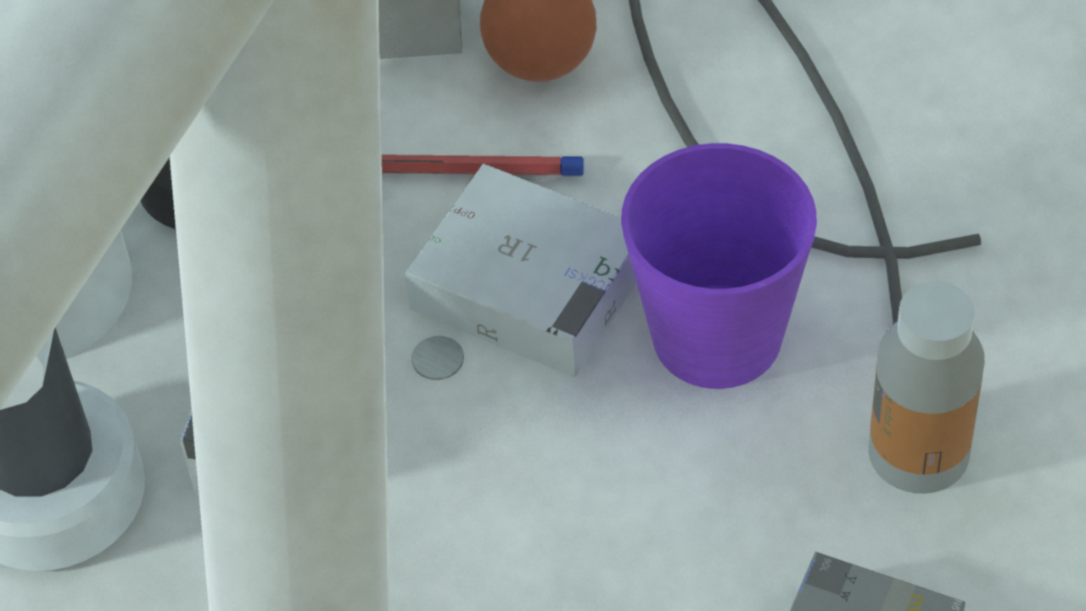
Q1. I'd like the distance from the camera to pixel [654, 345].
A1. 1.119 meters.

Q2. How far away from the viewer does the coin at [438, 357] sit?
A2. It's about 1.128 meters away.

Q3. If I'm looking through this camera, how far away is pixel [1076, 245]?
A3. Its depth is about 1.152 meters.

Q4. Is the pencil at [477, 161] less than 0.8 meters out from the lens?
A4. no

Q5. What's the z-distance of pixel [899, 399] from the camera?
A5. That's 1.027 meters.

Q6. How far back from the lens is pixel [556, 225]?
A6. About 1.137 meters.

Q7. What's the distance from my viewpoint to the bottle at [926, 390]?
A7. 1.017 meters.

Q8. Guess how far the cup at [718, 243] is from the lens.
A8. Around 1.125 meters.

